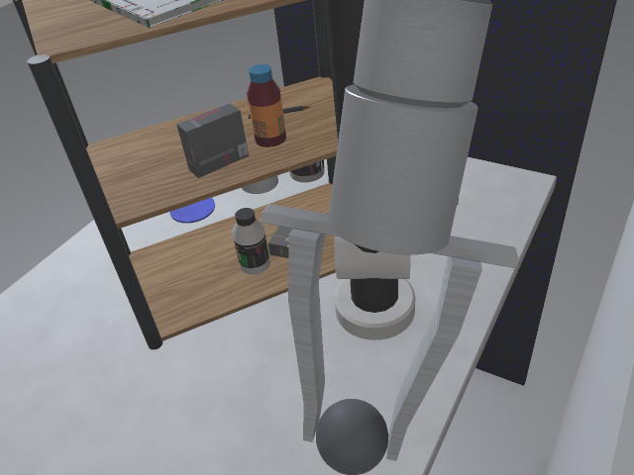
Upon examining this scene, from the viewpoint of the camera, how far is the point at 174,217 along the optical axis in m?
1.117

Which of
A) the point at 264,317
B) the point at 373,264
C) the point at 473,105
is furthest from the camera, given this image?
the point at 264,317

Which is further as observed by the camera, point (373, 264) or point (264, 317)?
point (264, 317)

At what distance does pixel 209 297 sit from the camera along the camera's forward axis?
946 millimetres

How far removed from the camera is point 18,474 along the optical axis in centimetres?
75.2

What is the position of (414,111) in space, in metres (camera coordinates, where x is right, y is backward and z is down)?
(0.039, -0.237, -0.050)

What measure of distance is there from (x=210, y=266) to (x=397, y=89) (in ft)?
2.617

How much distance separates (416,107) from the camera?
23.8 centimetres

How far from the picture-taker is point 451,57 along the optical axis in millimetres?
233

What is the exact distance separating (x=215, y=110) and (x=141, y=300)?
0.277 metres

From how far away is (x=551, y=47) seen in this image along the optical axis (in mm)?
1202

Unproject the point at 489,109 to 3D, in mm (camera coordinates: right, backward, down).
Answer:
(391, -1354, -290)

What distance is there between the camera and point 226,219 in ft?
3.586

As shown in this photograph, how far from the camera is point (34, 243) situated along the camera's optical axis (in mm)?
2626

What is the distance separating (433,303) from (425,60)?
709 mm

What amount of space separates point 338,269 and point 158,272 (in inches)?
14.16

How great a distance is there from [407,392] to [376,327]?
0.538 m

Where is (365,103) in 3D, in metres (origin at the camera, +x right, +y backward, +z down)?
(0.020, -0.245, -0.055)

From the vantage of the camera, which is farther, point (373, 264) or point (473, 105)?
point (373, 264)

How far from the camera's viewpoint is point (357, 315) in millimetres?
856

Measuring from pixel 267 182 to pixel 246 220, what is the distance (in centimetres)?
24.5

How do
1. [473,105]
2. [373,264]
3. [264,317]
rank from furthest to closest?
[264,317] > [373,264] > [473,105]
